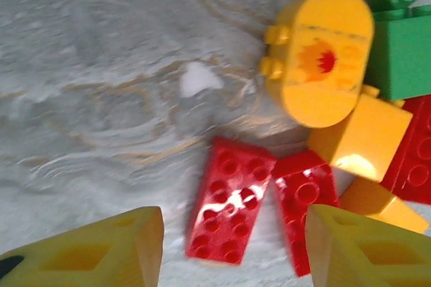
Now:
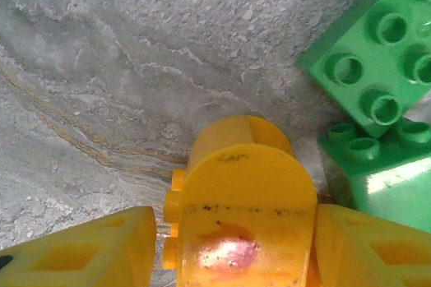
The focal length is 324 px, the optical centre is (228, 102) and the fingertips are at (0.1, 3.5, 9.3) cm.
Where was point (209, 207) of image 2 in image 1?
[312, 27]
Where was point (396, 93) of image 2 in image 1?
out of view
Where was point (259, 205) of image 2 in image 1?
[340, 27]
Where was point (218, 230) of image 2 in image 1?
[315, 44]
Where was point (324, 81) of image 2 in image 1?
out of view
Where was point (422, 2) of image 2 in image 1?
out of view
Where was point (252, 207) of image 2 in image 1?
[337, 31]
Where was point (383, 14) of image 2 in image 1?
out of view
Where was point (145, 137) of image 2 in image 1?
[245, 0]
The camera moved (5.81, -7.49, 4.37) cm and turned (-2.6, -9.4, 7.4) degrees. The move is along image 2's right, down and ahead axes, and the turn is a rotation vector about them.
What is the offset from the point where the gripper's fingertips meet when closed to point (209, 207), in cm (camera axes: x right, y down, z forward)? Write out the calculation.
Match in image 1: (312, 27)
Lens distortion: small
Corrected for the turn = (312, 27) rotated by (2.6, 9.4, -7.4) degrees = (361, -8)
Disparity in y = -8 - 207 = -215 px
Pixels from centre = -8 - 102 = -110 px
Depth = (focal length × move down - pixels from centre × move ahead) / disparity = (324 × (-7.49) - (-110) × 4.37) / (-215) = (-2426.76 - (-480.7)) / (-215) = -1946.06 / (-215) = 9.1 cm
Right of the camera = (x - centre x) × depth / focal length = (209 - 228) × 9.1 / 324 = -0.5 cm
Down from the camera = (y - centre y) × depth / focal length = (207 - 102) × 9.1 / 324 = 2.9 cm
From the fingertips = (right, down, depth) - fingertips = (-0.5, 2.9, 9.1) - (0.1, 3.5, 9.3) = (-0.6, -0.6, -0.2) cm
Between the fingers? yes
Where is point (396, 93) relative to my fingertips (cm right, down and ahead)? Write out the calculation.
Match in image 1: out of view, so can't triangulate
Depth ≈ 9.5 cm
Right of the camera = (x - centre x) × depth / focal length = (396 - 228) × 9.5 / 324 = 4.9 cm
Down from the camera = (y - centre y) × depth / focal length = (93 - 102) × 9.5 / 324 = -0.3 cm
From the fingertips = (right, down, depth) - fingertips = (4.9, -0.3, 9.5) - (0.1, 3.5, 9.3) = (4.8, -3.8, 0.2) cm
Between the fingers? no
